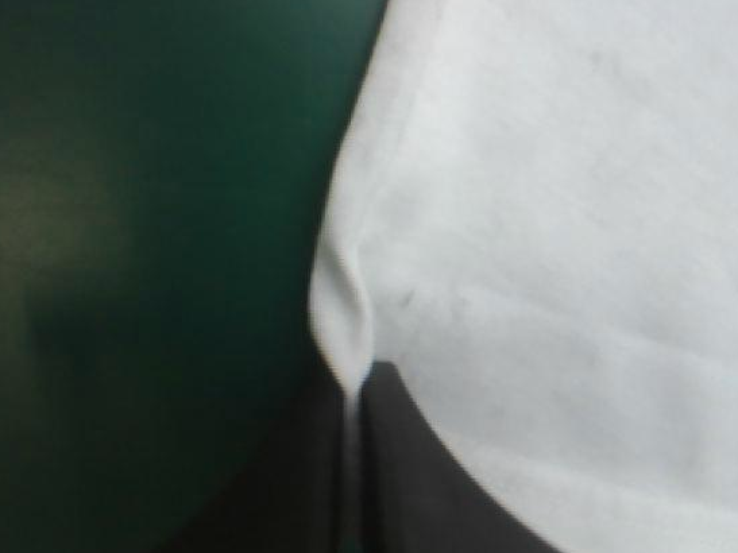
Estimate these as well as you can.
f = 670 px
What depth does the camera see the surface at column 267, row 169 at? -> 9.8 centimeters
Guess how far the T-shirt at column 571, row 215 is from the lens. -> 11.9 centimeters
Which one is more in the foreground, the surface at column 55, row 394 or the surface at column 637, row 443? -> the surface at column 55, row 394
So how far away from us is the surface at column 557, row 190 in this picture? -> 11.7 centimeters
Taking depth into account, what's the distance between the surface at column 267, row 169 and the T-shirt at column 571, row 215? -> 5.5 centimeters
